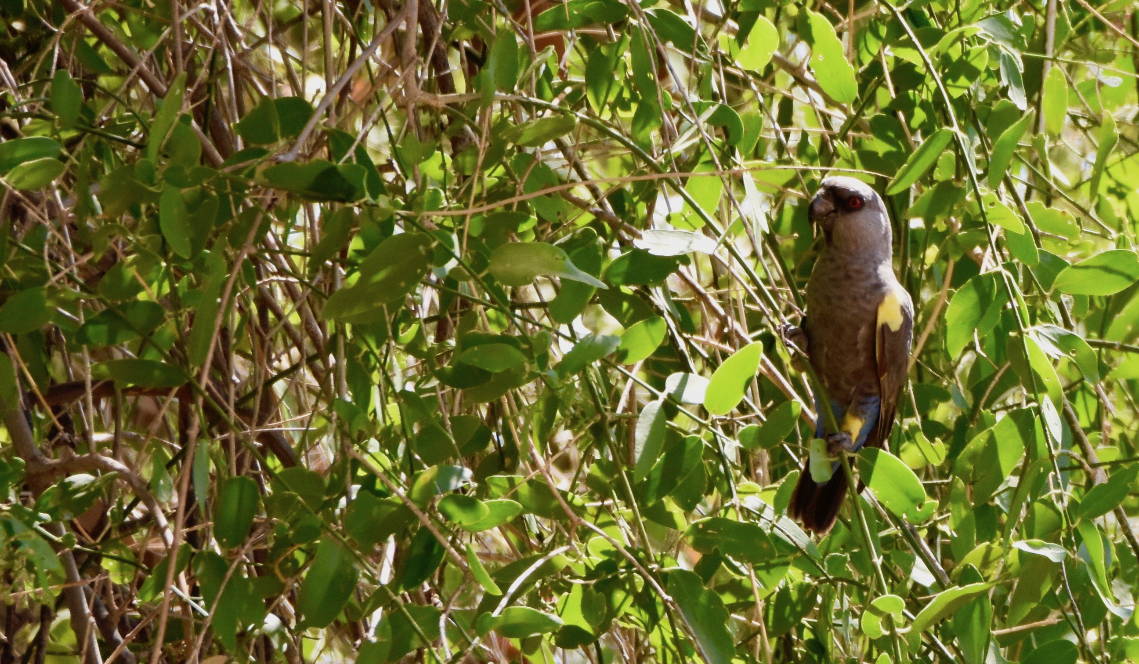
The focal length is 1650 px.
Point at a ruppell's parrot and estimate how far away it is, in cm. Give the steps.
Pixel: (852, 334)
Edge pixels: (828, 528), (859, 180)
Span in pixels = sqrt((859 - 828)**2 + (528 - 180)**2) = 349 px
True span ~ 23.4 cm
Depth = focal length * true span / span in pixels = 1650 * 23.4 / 349 = 110.6 cm
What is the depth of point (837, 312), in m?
1.11
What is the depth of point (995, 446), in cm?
86.3
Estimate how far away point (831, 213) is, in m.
1.06
